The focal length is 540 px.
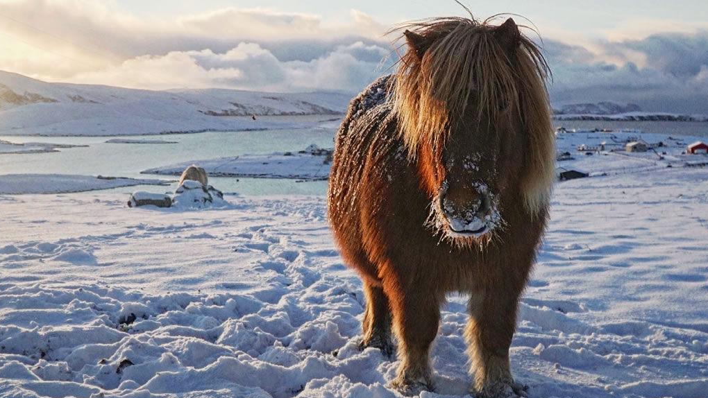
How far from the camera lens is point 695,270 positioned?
652 centimetres

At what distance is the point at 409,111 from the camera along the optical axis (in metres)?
3.09

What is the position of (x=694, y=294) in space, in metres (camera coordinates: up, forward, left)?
(-1.00, 5.66, -3.56)

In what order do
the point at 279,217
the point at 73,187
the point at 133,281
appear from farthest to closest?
the point at 73,187 → the point at 279,217 → the point at 133,281

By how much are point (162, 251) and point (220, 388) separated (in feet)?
16.0

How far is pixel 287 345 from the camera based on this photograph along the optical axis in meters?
4.50

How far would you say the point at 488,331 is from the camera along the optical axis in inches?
138

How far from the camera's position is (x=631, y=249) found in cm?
809

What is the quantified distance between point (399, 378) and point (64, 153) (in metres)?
54.6

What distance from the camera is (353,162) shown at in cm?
410

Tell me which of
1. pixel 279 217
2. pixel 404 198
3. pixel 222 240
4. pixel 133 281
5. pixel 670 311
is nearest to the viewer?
pixel 404 198

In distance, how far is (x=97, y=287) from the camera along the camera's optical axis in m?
5.62

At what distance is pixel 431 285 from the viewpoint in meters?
3.32

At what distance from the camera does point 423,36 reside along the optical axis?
120 inches

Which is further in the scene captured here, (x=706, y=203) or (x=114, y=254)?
(x=706, y=203)

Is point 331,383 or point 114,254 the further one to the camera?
point 114,254

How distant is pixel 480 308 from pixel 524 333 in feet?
4.73

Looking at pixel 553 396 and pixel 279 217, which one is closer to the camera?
pixel 553 396

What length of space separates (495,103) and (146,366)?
2849 millimetres

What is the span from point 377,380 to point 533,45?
243cm

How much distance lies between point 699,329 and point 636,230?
5590mm

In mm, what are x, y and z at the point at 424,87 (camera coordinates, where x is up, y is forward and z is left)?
(590, 2881, -373)

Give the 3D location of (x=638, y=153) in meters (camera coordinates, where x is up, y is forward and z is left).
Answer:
(4.73, 56.37, -29.64)
